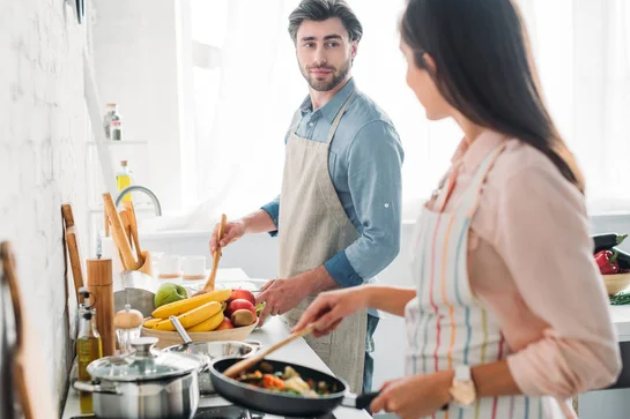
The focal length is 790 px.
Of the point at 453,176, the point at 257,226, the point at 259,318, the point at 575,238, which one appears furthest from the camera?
the point at 257,226

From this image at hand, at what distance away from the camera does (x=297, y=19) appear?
8.47 ft

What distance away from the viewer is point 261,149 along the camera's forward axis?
391cm

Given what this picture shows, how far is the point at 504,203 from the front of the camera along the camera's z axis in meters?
1.03

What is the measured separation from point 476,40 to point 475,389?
18.9 inches

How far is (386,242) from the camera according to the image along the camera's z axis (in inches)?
86.8

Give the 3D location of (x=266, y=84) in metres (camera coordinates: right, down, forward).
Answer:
(-0.24, -0.62, 3.86)

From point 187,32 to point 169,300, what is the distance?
2.14m

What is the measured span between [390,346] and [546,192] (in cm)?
308

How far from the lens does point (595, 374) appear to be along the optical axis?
101cm

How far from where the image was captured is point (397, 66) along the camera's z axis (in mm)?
4014

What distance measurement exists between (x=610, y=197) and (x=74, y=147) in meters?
3.14

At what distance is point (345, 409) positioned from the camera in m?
1.51

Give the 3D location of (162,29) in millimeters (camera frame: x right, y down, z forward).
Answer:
(-744, -879, 3815)

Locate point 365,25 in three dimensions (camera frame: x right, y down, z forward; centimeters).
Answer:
(26, -93, 398)

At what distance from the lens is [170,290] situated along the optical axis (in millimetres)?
2057

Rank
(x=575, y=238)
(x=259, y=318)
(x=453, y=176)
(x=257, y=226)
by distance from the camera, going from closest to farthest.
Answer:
(x=575, y=238) → (x=453, y=176) → (x=259, y=318) → (x=257, y=226)

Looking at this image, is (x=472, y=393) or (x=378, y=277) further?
(x=378, y=277)

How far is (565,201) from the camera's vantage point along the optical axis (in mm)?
1006

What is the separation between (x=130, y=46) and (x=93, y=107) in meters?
0.82

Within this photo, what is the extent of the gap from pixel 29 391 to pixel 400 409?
494 mm

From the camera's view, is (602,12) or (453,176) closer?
(453,176)

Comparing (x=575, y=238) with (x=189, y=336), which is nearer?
(x=575, y=238)
